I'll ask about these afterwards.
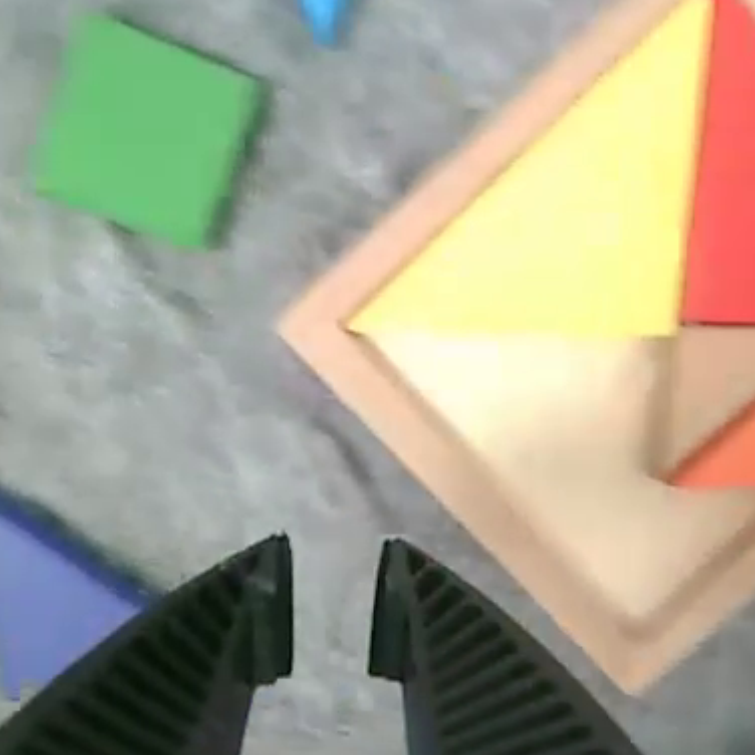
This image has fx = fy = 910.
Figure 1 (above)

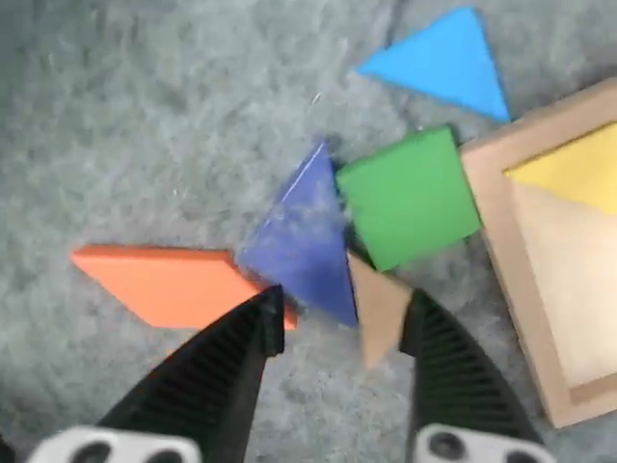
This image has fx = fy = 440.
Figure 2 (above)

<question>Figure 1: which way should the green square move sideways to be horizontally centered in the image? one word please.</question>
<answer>right</answer>
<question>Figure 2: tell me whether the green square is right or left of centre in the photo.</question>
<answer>right</answer>
